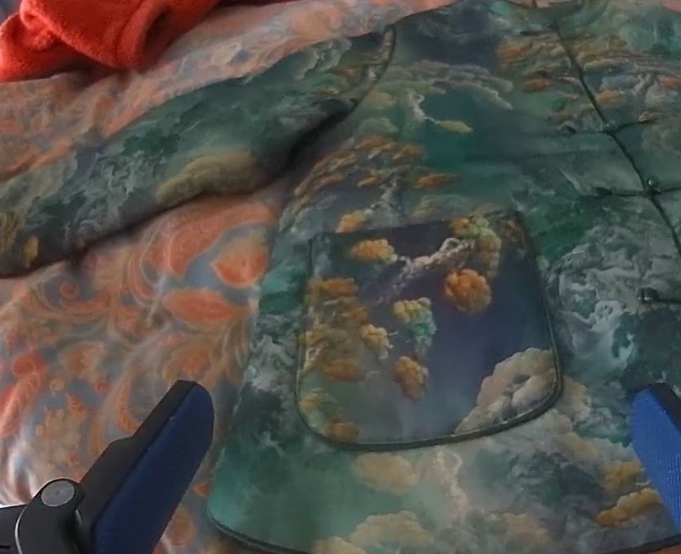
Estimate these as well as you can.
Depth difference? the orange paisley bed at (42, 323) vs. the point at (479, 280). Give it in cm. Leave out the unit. 5.6
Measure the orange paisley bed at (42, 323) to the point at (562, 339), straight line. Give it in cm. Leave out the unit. 33.4
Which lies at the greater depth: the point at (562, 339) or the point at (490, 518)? point at (562, 339)
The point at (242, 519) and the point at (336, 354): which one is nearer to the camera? point at (242, 519)
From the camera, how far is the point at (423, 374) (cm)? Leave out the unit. 23.5
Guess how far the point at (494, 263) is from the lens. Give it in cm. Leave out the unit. 26.2
